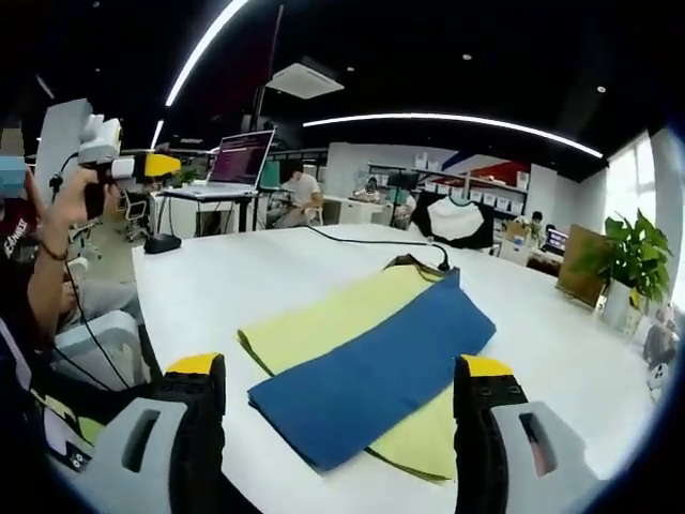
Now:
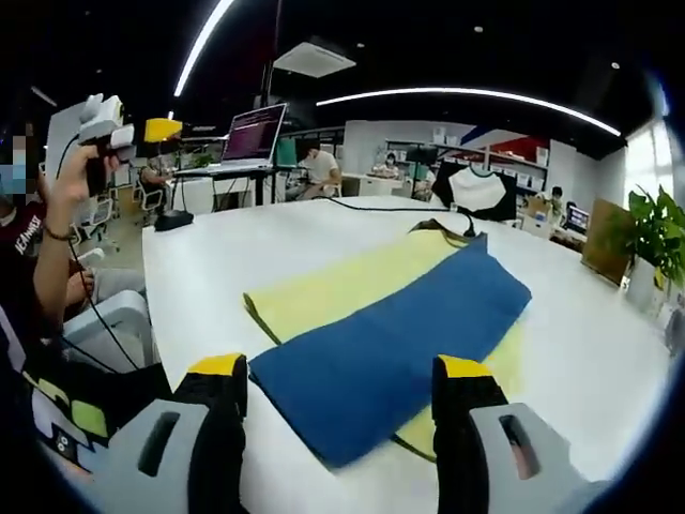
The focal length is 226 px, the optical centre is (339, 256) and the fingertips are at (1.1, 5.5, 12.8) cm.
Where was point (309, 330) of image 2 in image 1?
[298, 363]
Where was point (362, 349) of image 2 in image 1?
[344, 380]
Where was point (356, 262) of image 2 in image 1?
[337, 300]
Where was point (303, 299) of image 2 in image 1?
[290, 335]
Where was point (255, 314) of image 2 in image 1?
[249, 348]
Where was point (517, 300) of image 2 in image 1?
[481, 334]
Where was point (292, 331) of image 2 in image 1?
[283, 364]
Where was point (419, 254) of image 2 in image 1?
[395, 289]
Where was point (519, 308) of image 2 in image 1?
[482, 343]
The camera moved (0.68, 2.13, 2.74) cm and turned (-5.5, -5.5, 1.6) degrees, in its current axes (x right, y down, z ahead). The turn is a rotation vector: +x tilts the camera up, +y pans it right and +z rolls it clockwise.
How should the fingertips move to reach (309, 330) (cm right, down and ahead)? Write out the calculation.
Same point in image 1: (298, 363)
Lens distortion: too large to triangulate
Depth ≈ 16.4 cm
Right of the camera ≈ -2.3 cm
Down from the camera ≈ 5.6 cm
From the fingertips = (right, down, depth) − fingertips = (-2.3, 5.6, 16.4) − (1.1, 5.5, 12.8) = (-3.4, 0.1, 3.6) cm
Between the fingers? no
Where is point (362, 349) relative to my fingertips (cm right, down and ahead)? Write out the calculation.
Same point in image 1: (344, 380)
Lens distortion: too large to triangulate
Depth ≈ 14.8 cm
Right of the camera ≈ 1.6 cm
Down from the camera ≈ 6.5 cm
From the fingertips = (right, down, depth) − fingertips = (1.6, 6.5, 14.8) − (1.1, 5.5, 12.8) = (0.5, 1.0, 2.0) cm
Between the fingers? no
